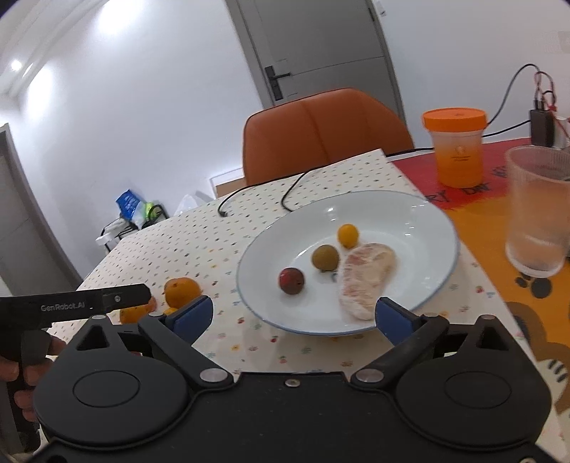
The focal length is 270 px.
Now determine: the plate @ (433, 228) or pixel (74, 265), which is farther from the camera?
Pixel (74, 265)
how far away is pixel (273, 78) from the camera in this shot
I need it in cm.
147 centimetres
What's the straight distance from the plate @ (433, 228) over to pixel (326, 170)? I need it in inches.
13 inches
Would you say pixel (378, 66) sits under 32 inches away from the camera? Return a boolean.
False
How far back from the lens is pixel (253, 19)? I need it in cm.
125 centimetres
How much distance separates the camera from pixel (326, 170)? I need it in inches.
21 inches
